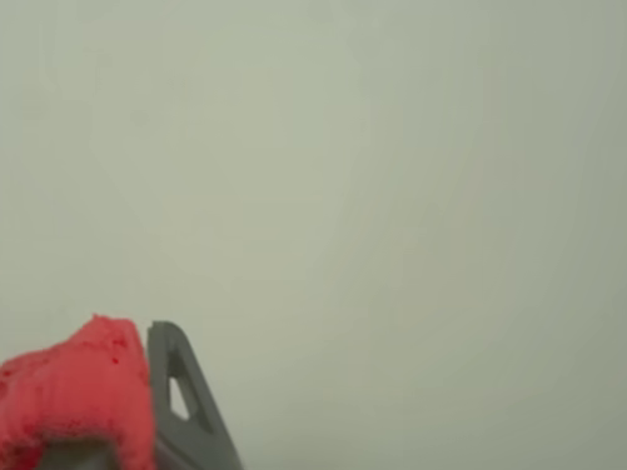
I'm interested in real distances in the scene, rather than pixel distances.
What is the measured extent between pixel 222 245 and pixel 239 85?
0.152 metres

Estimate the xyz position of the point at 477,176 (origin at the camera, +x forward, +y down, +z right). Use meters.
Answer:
(0.648, -0.052, 0.151)

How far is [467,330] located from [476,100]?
231 millimetres

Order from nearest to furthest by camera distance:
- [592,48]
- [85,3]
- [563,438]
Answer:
[85,3] < [592,48] < [563,438]

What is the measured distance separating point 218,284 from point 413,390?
0.249 metres

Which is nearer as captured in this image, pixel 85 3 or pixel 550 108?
pixel 85 3

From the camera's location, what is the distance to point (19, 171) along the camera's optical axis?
563 millimetres

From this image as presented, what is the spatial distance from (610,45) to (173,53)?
1.272 ft

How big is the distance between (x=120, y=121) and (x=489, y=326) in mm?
434

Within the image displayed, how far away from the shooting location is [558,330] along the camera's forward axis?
703 millimetres

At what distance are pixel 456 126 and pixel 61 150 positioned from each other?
14.68 inches

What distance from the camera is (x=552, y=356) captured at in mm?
709

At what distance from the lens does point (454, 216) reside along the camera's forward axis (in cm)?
65.4

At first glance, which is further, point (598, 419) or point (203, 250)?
point (598, 419)

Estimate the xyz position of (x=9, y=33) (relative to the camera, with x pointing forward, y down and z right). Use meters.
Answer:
(0.536, -0.188, -0.274)

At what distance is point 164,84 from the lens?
1.881 feet

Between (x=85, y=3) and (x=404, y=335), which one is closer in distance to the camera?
(x=85, y=3)

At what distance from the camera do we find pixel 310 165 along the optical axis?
2.024 feet

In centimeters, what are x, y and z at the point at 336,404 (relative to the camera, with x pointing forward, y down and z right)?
(68.3, 18.9, 2.6)

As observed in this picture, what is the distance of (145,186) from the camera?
590 mm

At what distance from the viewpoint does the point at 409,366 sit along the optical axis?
0.686m

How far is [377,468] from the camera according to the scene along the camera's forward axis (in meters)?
0.711

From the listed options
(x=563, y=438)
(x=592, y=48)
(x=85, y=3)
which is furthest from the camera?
(x=563, y=438)
